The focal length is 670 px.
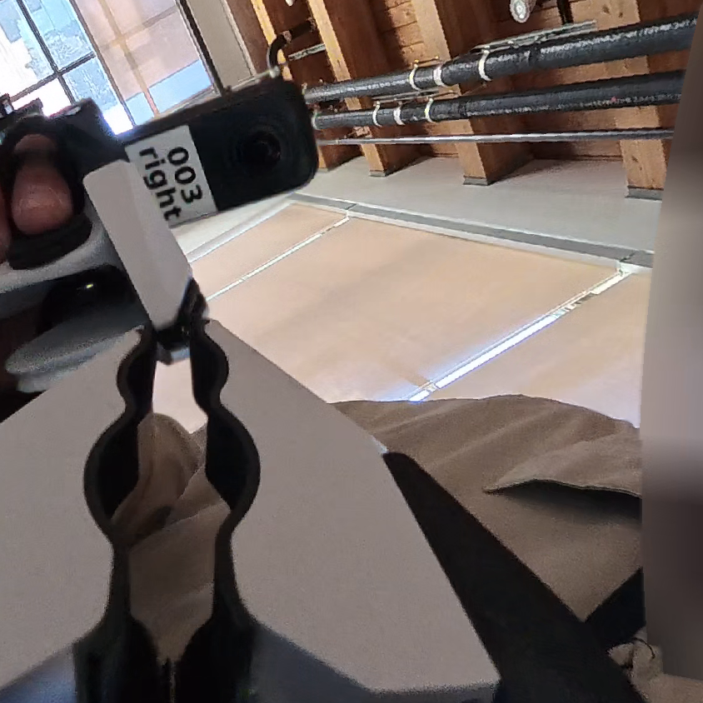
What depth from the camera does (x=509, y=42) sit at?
351.0 centimetres

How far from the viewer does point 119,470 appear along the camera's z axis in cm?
9.4

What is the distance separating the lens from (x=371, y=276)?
13.507ft

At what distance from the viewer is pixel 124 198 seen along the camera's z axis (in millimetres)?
170

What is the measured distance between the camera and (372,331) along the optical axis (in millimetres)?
3559

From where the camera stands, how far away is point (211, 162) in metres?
0.280

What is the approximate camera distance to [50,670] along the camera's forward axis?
0.194ft
